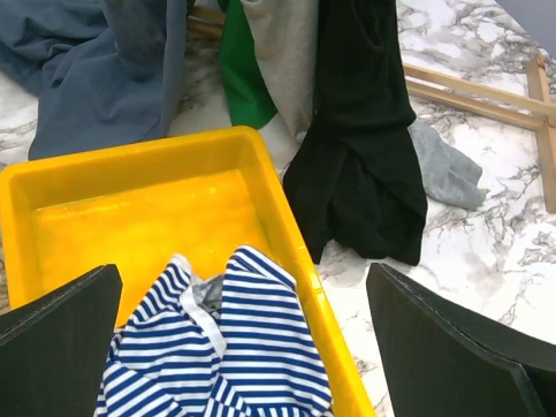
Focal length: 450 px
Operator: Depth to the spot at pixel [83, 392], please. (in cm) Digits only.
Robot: 11.5
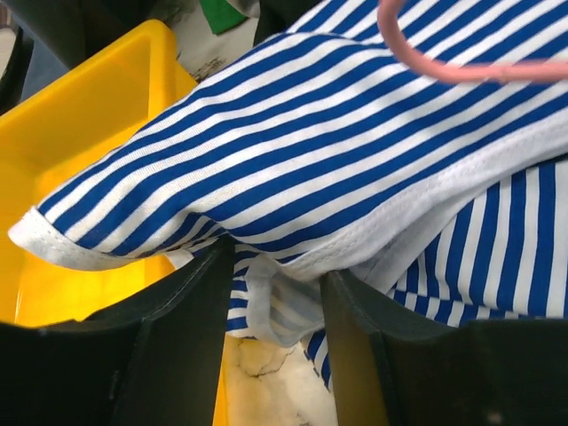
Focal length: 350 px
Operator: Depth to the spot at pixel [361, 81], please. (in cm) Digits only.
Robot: 12.8
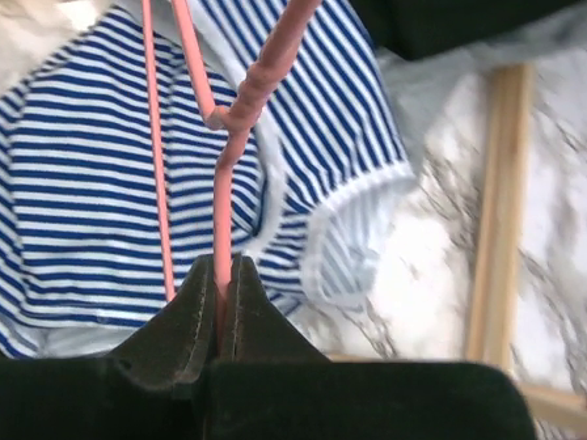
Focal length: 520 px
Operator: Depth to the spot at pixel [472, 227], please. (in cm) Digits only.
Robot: 47.1
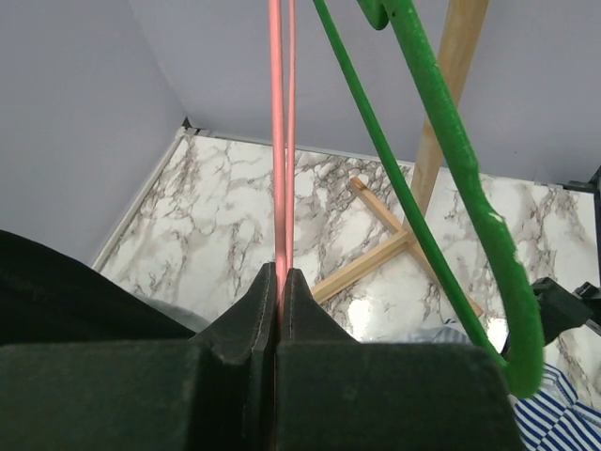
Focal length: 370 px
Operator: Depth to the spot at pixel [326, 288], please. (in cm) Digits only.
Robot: 48.0
